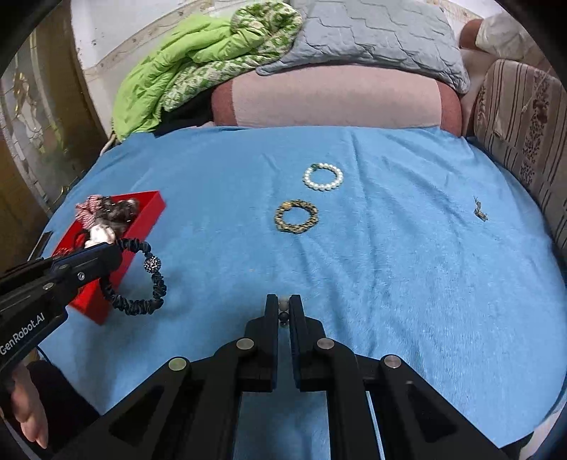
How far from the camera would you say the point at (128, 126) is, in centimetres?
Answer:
59.2 cm from the camera.
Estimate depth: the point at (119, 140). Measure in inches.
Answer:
25.3 in, roughly.
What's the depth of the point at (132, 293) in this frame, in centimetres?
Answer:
22.9 cm from the camera.
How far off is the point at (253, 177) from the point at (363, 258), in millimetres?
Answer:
Estimated: 236 mm.
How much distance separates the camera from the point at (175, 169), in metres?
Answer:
0.435 m, roughly.
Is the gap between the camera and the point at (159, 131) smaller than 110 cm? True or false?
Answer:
True
